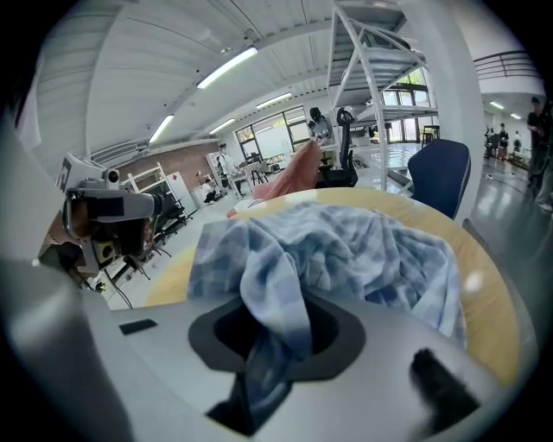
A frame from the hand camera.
Judging by depth only, is the spot at pixel x=264, y=133 nearer to the viewer than the spot at pixel x=187, y=216? Yes or no? no
Which is nearest the camera out of the spot at pixel x=193, y=234 and the spot at pixel x=260, y=123? spot at pixel x=193, y=234
Please determine whether the spot at pixel x=169, y=200 is closer to the camera than the spot at pixel x=384, y=176. Yes or no? no
the depth at the spot at pixel x=386, y=193? (Unit: feet) Just the number. 0.8
